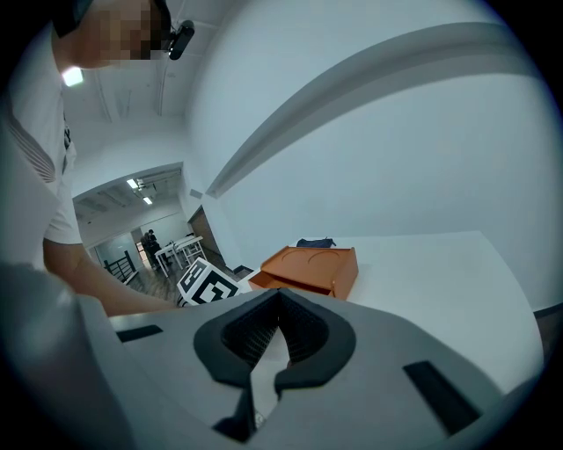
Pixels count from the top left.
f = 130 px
The depth of the box at 309,269 is 317mm.
From the lens, point 287,159 is about 872mm away.
The Euclidean distance from point 376,150 to the box at 309,269 measures 606mm.
The estimated depth of point 384,122 from the camera is 411mm.
Of point 339,265 and point 301,269, nearest the camera position is point 339,265.
The distance from point 384,122 to point 339,265 is 645mm.
